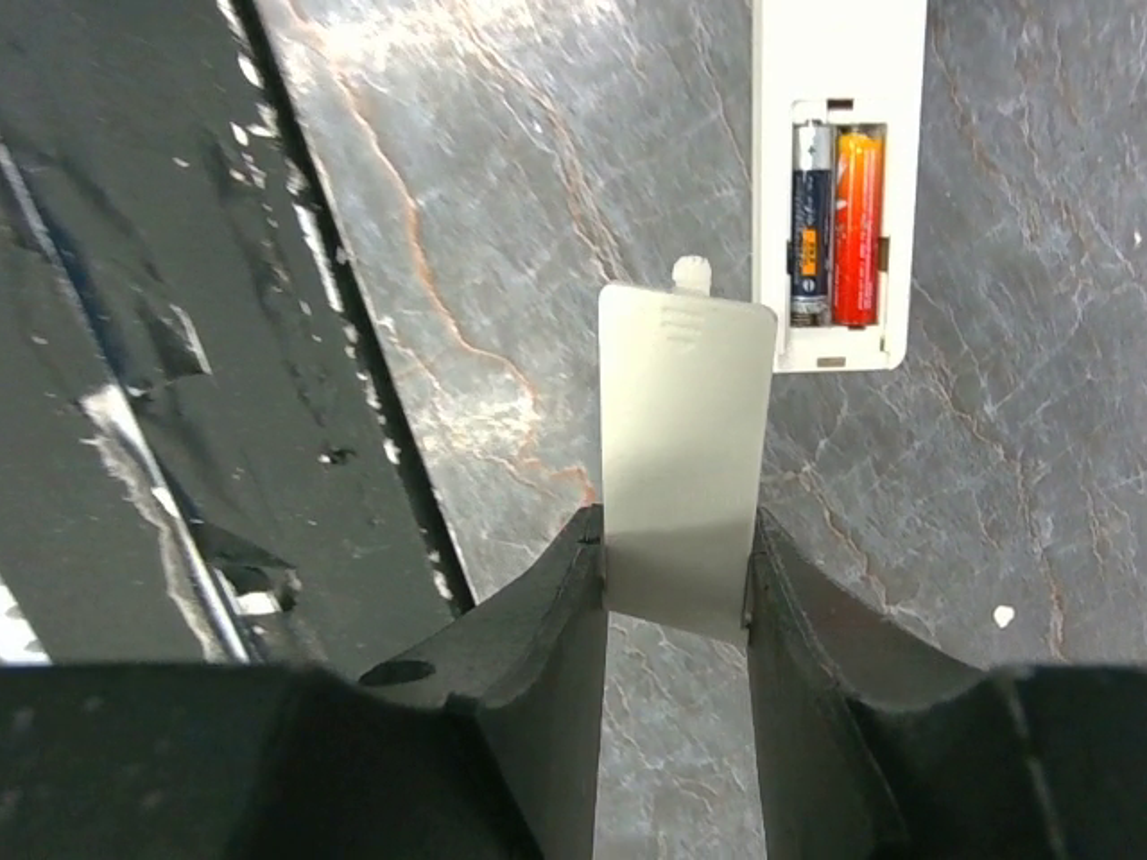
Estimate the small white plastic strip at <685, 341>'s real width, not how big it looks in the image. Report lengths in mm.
25 mm
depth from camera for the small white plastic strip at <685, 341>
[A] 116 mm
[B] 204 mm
A
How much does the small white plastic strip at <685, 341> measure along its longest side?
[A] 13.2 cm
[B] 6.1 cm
B
